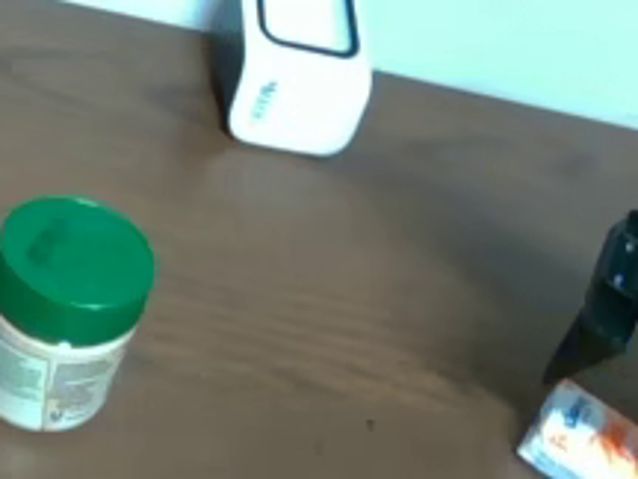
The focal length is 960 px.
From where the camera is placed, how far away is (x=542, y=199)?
29.45 inches

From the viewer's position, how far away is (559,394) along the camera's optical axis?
0.534 metres

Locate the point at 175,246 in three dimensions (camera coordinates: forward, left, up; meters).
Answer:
(0.538, 0.081, -0.004)

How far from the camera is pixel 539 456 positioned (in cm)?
51.7

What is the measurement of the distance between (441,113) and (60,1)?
0.304 m

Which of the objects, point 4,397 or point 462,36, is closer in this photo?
point 4,397

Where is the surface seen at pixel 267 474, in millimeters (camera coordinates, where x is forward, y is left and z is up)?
(443, 24, -109)

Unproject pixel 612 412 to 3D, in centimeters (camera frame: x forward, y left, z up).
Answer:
(54.1, -15.0, -9.2)

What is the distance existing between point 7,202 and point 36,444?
0.531ft

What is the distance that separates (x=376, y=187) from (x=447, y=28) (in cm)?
18.1

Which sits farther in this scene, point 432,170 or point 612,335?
point 432,170

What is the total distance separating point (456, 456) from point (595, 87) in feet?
1.465

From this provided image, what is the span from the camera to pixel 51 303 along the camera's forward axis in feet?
1.167

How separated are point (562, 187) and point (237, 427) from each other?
15.82 inches

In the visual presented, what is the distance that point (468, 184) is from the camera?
0.720 metres

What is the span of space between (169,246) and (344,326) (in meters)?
0.106

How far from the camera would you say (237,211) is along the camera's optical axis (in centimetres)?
58.5

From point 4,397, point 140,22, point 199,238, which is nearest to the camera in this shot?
point 4,397

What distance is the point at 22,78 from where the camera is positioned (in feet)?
1.962

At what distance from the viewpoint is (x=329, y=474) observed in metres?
0.460

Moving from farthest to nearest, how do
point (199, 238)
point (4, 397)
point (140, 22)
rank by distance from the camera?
point (140, 22), point (199, 238), point (4, 397)

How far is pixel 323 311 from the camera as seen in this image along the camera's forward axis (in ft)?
1.801

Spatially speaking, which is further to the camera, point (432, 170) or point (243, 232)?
point (432, 170)
